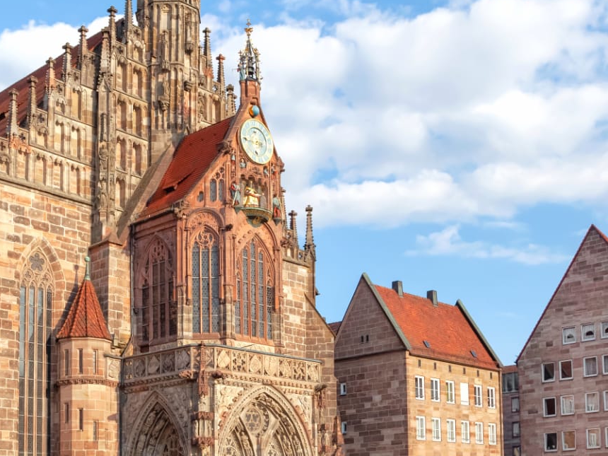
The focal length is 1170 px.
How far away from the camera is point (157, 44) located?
4507 centimetres

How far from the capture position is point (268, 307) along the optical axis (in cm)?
4231

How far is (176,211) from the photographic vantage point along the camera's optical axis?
129 ft

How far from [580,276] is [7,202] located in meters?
34.4

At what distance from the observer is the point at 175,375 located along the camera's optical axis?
38.0m

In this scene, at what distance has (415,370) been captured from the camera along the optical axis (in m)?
55.9

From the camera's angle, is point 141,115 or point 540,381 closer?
point 141,115

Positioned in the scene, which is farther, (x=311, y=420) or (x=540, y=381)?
(x=540, y=381)

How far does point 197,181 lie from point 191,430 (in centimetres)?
854

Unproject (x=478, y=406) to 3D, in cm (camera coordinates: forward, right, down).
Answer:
(6076, 875, 902)

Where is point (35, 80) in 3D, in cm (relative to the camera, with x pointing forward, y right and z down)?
(4140, -964, -528)

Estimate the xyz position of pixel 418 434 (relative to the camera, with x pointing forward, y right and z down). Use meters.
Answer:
(55.16, 5.21, 9.50)

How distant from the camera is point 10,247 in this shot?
3788 cm

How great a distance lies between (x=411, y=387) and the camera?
55367 millimetres

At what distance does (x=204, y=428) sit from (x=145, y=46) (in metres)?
15.8

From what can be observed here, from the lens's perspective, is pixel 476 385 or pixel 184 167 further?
pixel 476 385

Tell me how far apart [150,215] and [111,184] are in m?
2.02

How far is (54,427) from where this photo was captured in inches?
1514

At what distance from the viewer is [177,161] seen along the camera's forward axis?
143 ft

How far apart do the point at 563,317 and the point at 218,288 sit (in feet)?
92.9

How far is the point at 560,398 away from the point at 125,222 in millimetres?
30229
